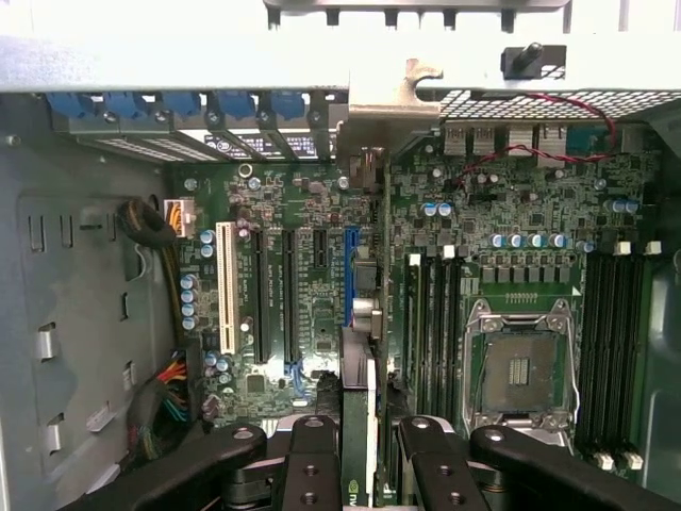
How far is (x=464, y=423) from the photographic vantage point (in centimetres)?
29.0

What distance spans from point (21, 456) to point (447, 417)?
23.9 centimetres

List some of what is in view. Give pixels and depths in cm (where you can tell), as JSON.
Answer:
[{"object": "blue slot latches", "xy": [181, 103], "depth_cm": 15.2}, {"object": "gpu", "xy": [359, 425]}, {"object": "empty processor socket", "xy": [517, 373], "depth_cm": 28.8}]

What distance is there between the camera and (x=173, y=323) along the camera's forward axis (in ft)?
0.93

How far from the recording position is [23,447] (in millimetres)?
150

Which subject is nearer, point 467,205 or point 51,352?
point 51,352

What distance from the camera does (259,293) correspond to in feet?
0.92

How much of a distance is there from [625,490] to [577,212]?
237 mm

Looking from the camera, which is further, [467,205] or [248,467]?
[467,205]

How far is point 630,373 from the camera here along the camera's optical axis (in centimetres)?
28.7

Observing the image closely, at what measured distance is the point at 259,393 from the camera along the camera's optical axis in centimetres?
28.7

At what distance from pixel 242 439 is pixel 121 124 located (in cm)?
13.1

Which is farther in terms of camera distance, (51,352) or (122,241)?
(122,241)

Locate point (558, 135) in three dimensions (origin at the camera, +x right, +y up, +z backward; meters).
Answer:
(0.127, 0.073, -0.242)

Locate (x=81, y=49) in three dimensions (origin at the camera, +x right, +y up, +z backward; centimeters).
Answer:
(-7.5, 6.1, -12.0)

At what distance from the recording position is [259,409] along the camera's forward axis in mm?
289

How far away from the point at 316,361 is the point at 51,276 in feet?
0.55

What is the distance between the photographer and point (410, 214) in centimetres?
27.6
